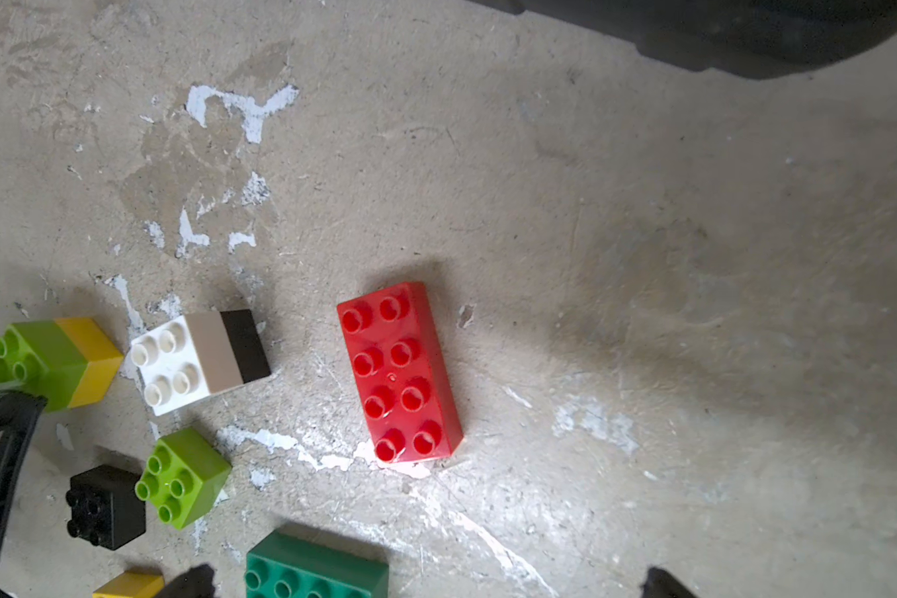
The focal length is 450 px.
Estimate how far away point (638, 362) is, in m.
0.160
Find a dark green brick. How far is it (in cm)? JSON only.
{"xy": [313, 590], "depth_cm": 19.0}
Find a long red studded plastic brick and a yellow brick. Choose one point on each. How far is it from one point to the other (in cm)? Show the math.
Long red studded plastic brick: at (388, 323), depth: about 16.7 cm
Yellow brick: at (101, 356), depth: about 23.3 cm
Difference across the image: about 15.5 cm
Depth difference = 23.3 - 16.7 = 6.6 cm
Straight-line distance = sqrt(difference across the image^2 + depth difference^2) = sqrt(15.5^2 + 6.6^2) = 16.8 cm
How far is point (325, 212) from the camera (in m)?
0.194
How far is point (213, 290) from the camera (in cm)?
21.8
